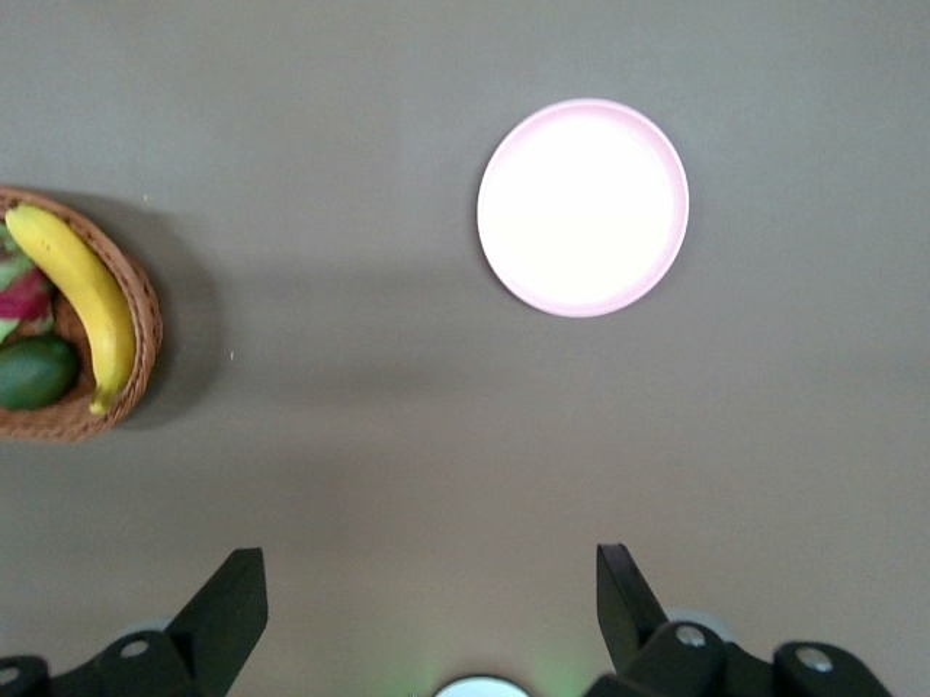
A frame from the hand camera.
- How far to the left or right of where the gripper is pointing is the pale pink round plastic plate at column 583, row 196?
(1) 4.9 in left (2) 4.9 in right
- 2
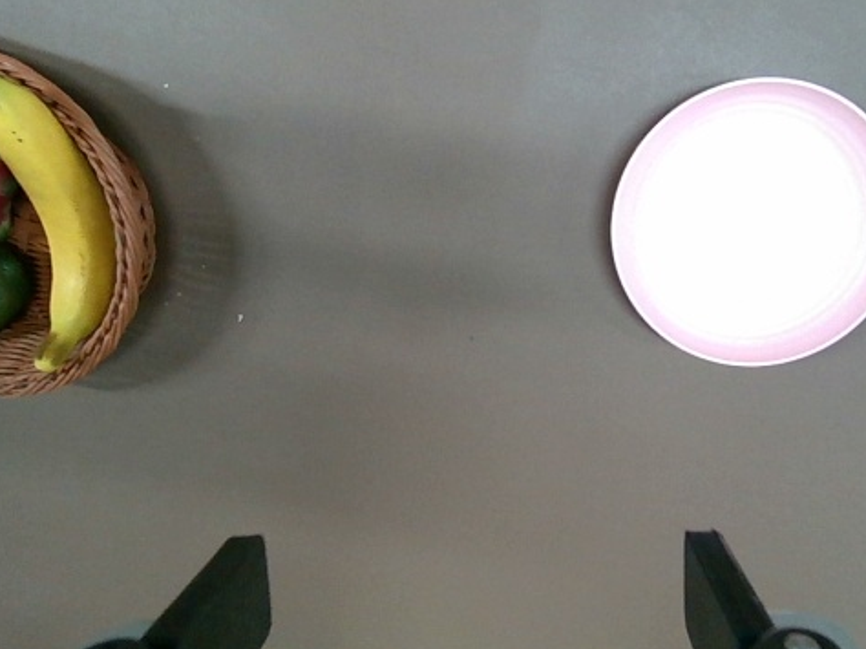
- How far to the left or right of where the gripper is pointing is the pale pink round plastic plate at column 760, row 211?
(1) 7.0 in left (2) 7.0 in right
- 2
